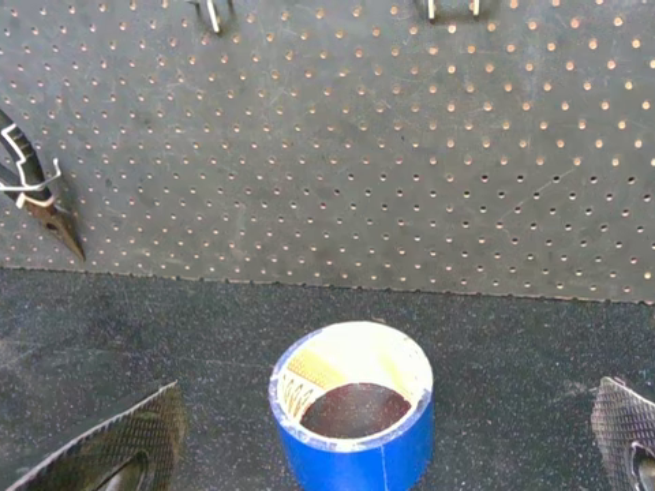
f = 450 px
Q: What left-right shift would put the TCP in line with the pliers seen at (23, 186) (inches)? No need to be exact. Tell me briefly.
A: I'd say 12 inches left.
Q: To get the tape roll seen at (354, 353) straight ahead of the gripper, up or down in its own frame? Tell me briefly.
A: It's down in the gripper's frame.
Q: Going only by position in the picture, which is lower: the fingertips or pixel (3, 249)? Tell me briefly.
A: In the picture, the fingertips appear lower than pixel (3, 249).
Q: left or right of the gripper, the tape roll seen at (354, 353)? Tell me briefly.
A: I'm going with left.
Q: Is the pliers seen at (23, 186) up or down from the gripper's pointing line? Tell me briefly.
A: It's down.
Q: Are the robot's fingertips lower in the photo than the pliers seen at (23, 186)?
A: Yes.
